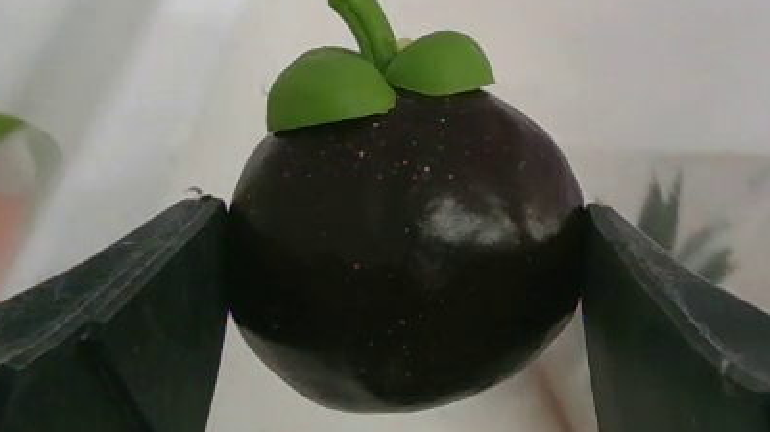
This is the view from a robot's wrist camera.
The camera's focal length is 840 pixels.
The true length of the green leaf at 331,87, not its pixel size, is 0.7 inches.
